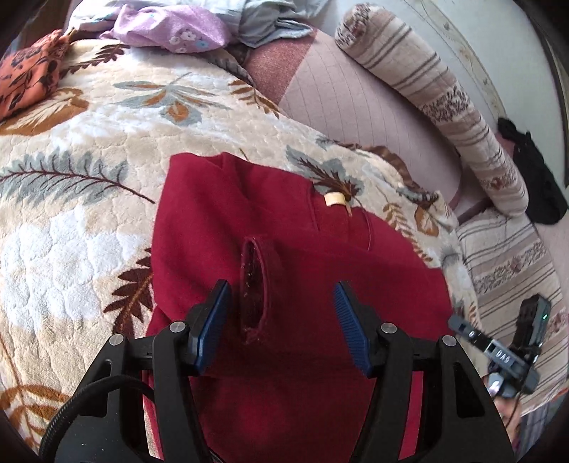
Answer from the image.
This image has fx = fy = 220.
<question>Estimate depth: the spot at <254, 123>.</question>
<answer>292 mm</answer>
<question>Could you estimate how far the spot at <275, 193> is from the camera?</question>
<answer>213 mm</answer>
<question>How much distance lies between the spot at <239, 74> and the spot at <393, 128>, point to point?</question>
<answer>358 mm</answer>
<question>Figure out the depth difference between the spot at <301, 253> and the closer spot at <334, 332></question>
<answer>28 mm</answer>
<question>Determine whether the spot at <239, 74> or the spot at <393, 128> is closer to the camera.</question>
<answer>the spot at <239, 74></answer>
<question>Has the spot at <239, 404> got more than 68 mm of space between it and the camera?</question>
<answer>yes</answer>
